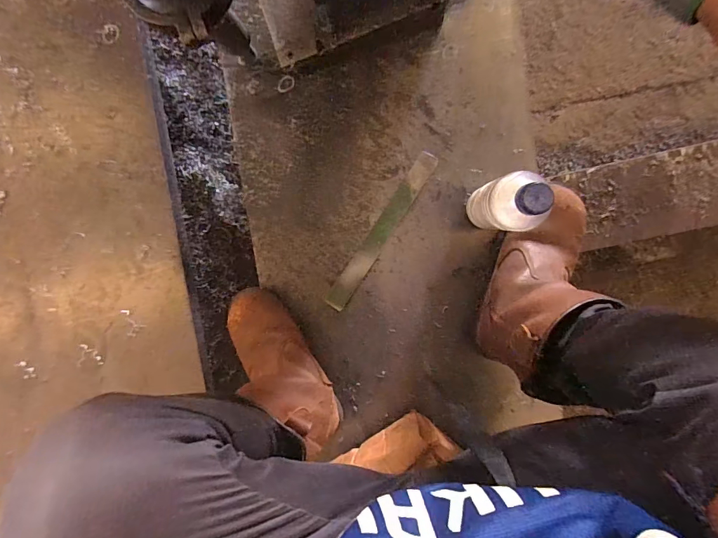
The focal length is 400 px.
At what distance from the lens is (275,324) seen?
2.012 ft

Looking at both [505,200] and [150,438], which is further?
[505,200]

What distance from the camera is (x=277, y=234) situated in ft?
2.149

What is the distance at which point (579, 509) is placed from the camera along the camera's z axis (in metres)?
0.248

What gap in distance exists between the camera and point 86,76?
25.21 inches

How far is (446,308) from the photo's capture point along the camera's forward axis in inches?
25.31

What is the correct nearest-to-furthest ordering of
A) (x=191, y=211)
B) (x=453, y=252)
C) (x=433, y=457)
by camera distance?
(x=433, y=457), (x=453, y=252), (x=191, y=211)

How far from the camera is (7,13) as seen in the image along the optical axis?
63.5 centimetres

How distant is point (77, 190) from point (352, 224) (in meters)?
0.452

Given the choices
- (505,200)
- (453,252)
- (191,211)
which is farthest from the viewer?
(191,211)

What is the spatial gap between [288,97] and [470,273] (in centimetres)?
39.2

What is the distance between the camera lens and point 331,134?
0.626m

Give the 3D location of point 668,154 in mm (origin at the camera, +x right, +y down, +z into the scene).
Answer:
(719, -266, 950)

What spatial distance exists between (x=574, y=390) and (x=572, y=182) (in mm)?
780

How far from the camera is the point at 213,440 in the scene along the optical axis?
0.969ft

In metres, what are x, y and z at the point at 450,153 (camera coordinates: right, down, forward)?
(0.138, -0.175, 0.610)

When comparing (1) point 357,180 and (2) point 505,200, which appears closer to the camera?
(2) point 505,200

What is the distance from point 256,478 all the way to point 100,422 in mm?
122

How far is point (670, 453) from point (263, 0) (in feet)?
2.112

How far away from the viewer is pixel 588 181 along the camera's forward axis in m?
0.999

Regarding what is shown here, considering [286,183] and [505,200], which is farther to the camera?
[286,183]

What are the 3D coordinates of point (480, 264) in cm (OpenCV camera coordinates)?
(18.4, -0.6, 61.7)

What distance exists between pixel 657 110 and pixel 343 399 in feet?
4.601
